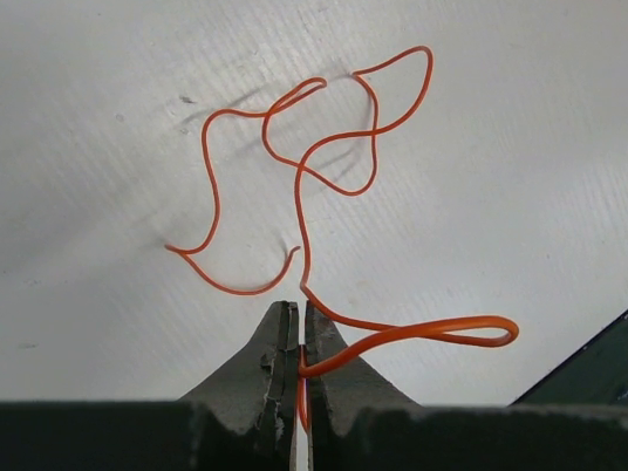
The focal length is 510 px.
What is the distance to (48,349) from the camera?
0.727ft

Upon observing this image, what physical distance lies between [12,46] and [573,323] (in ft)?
1.153

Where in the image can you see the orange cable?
[309,165]

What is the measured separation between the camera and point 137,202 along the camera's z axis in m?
0.221

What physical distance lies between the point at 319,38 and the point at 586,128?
0.176 metres

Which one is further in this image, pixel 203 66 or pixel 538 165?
pixel 538 165

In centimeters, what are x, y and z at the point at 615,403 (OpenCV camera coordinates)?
(22.9, 12.8, 38.0)

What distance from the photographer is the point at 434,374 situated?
0.308 m

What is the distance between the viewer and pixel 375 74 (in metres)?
0.246

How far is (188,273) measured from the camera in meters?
0.236

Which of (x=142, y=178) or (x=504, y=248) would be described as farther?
(x=504, y=248)

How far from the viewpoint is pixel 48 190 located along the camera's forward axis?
8.14 inches

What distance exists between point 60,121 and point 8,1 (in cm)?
4.5

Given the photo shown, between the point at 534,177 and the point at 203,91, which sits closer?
the point at 203,91

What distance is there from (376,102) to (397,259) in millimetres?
84

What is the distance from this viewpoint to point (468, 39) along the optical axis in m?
0.260

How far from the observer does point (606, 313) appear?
0.352 metres

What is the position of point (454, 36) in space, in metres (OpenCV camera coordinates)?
(0.070, -0.099, 0.257)
